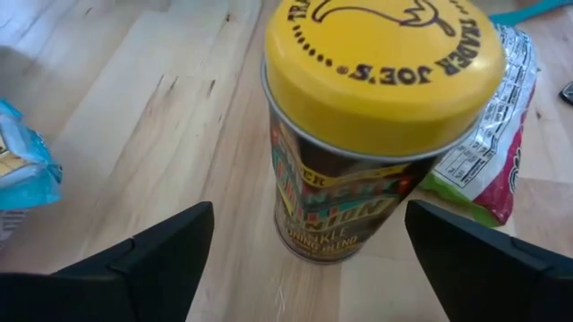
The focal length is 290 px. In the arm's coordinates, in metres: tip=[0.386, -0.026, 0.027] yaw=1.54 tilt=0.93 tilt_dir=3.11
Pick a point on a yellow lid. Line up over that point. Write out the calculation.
Yellow lid: pixel (376, 116)
Going straight down, the gripper lands at: (315, 214)
Offset right in the picture: about 0.005 m
Offset up in the picture: about -0.011 m, ignoring height (the point only appears above the landing spot because of the viewpoint)
Picture right, in the arm's axes = (cos(yaw), sin(yaw)) = (cos(1.54), sin(1.54)) = (0.031, 1.000)
Picture up, in the arm's axes = (-sin(yaw), cos(yaw)) = (-1.000, 0.031)
Move = offset right * picture right + offset up * picture up = 0.005 * (0.031, 1.000) + (-0.011) * (-1.000, 0.031) = (0.011, 0.005) m
Target = tip + move = (0.386, -0.026) + (0.011, 0.005) = (0.397, -0.021) m
Distance to move = sqrt(0.011^2 + 0.005^2) = 0.012 m
Lined up before the move (within 0.02 m)? 0.012 < 0.02, so yes
